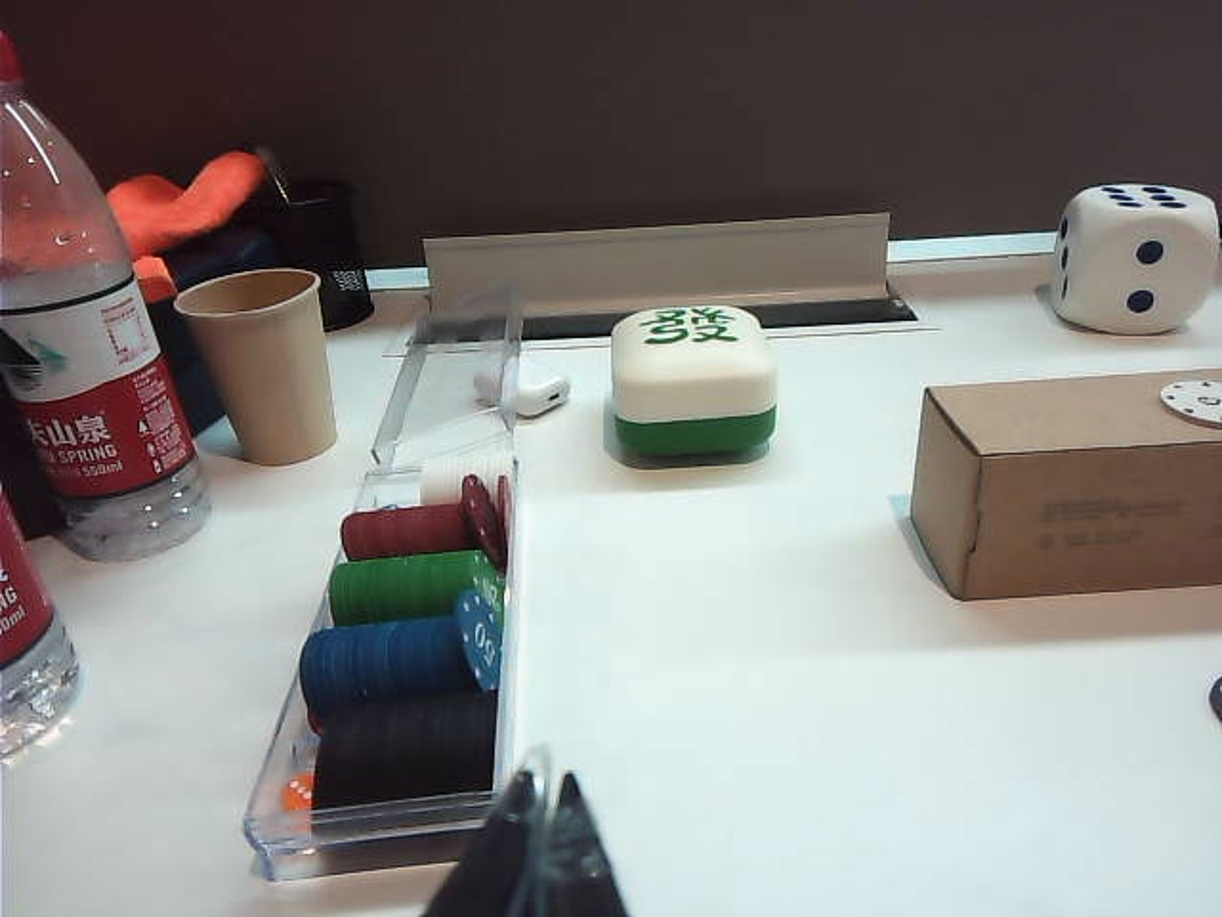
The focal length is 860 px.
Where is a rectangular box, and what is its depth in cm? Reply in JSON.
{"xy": [1058, 486], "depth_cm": 33.0}
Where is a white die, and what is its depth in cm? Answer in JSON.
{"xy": [1135, 266], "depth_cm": 55.6}
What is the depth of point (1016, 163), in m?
0.692
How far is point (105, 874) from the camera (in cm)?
26.8
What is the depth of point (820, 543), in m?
0.394
